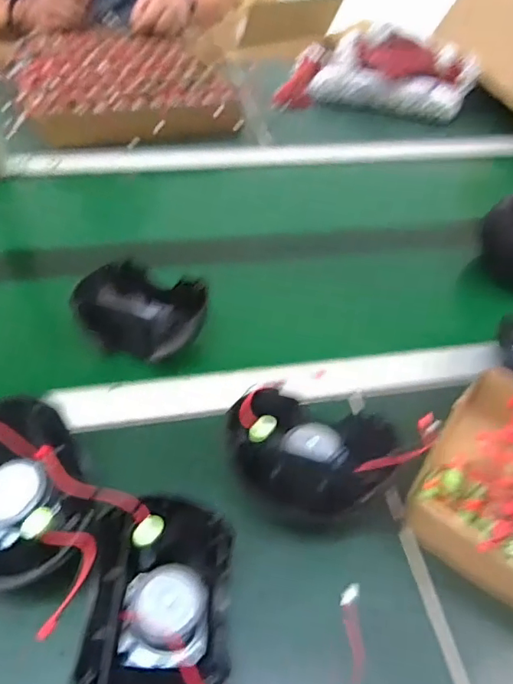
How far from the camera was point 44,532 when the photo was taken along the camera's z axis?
0.341m

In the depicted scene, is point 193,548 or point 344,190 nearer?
point 193,548

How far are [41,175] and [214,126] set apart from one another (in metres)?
0.270

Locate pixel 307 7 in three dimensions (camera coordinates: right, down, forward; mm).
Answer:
(148, -968, 1519)

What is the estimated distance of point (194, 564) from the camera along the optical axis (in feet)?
1.176

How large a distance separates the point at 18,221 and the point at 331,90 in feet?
1.955

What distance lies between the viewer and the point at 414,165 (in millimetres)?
868

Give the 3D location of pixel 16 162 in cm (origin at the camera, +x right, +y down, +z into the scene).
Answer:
(-34.4, -25.8, 75.5)

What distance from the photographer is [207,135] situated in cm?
83.4

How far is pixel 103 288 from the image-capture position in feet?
1.770

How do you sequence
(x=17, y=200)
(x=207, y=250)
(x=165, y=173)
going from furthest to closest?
(x=165, y=173) → (x=17, y=200) → (x=207, y=250)

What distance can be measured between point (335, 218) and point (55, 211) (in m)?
0.469

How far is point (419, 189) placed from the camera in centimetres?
88.0

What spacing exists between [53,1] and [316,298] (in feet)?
2.496

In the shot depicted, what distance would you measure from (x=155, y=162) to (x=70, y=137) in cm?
12.6

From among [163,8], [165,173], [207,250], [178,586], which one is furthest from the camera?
[163,8]

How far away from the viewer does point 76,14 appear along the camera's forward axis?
0.978 meters

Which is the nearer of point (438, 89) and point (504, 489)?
point (504, 489)

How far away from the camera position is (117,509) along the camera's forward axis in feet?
1.160

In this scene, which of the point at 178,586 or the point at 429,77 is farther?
the point at 429,77

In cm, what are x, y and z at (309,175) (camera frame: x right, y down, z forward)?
(9.3, -29.0, 91.6)

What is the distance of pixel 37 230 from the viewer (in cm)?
80.6

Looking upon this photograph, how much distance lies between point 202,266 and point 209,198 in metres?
0.308
